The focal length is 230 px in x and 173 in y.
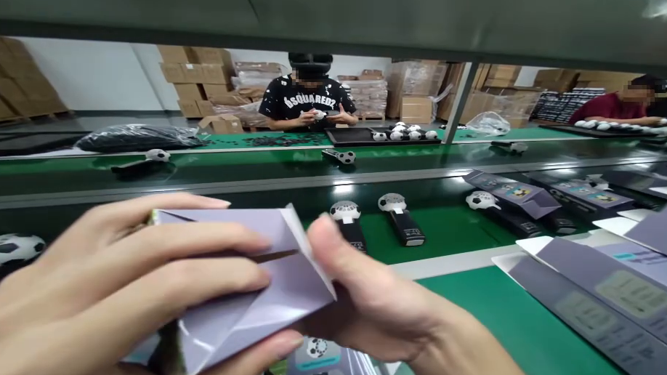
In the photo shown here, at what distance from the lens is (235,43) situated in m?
0.975

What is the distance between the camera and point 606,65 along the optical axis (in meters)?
1.579

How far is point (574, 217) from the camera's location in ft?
1.633

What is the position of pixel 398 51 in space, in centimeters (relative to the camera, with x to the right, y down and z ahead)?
(25.8, -71.0, 86.7)

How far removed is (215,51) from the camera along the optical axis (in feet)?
16.044

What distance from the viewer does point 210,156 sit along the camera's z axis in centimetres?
111.8

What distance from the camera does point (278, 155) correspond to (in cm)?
147.4

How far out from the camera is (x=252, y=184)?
1.324 m

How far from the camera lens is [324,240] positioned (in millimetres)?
94

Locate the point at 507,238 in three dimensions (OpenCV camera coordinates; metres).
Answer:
(0.356, 0.138, 0.428)

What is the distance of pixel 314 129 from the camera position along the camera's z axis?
1439 millimetres
